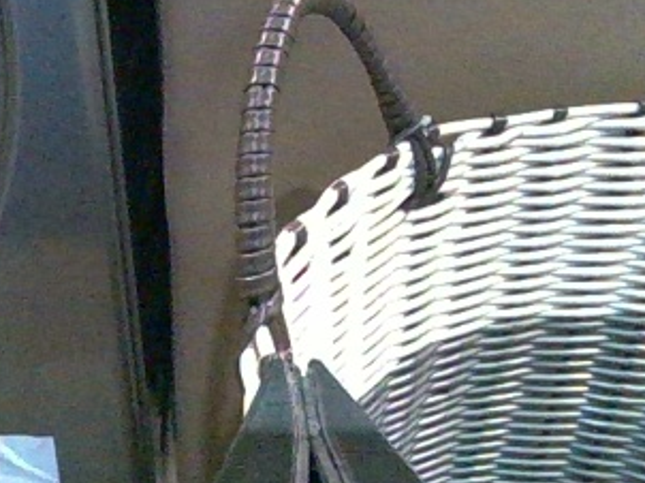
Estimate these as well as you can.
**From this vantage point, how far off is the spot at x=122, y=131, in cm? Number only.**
43.5

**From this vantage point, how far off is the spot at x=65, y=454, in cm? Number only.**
52.5

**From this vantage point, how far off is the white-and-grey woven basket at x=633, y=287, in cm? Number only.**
45.2

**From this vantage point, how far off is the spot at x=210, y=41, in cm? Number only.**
40.9

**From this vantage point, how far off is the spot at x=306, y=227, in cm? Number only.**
28.8

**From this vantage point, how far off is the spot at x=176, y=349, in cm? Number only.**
52.5

